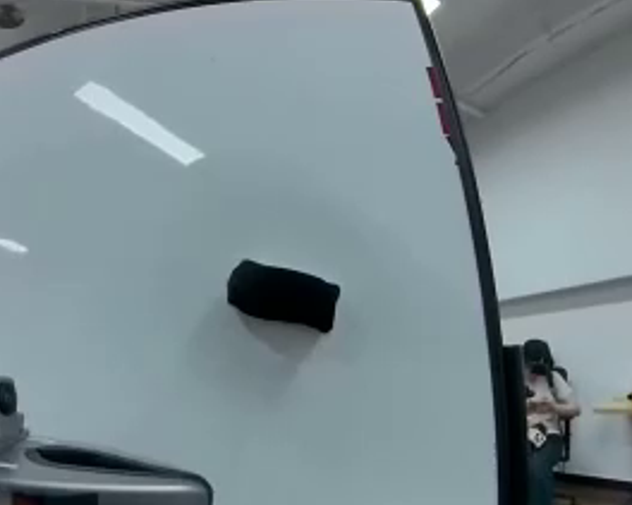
### If I'm looking through this camera, how far away is the eraser at 283,297?
(a) 375 mm
(b) 666 mm
(c) 211 mm
(d) 119 mm
(a) 375 mm

### Determine the distance from the surface at 17,360 to the eraser at 283,297.
(a) 222 mm
(b) 353 mm
(b) 353 mm

### From where this photo was taken, how far away is the surface at 185,22?
(a) 528 mm
(b) 817 mm
(c) 341 mm
(a) 528 mm

